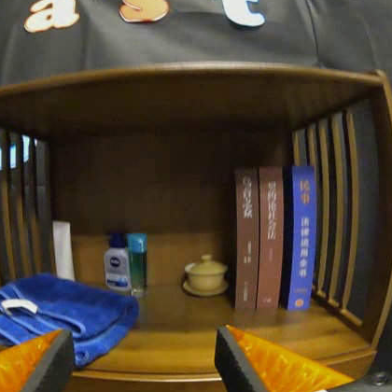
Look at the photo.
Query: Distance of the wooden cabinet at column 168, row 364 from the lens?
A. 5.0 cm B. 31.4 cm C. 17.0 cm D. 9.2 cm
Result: B. 31.4 cm
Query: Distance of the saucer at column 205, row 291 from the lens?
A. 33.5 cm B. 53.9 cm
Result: B. 53.9 cm
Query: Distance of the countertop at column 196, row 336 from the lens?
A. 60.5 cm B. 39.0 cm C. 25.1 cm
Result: B. 39.0 cm
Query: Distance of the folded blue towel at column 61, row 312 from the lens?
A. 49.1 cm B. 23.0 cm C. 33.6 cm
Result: C. 33.6 cm
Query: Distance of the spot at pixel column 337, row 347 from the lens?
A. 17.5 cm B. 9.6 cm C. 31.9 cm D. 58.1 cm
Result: C. 31.9 cm
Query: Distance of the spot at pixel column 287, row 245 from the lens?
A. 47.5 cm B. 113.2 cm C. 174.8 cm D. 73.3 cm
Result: A. 47.5 cm
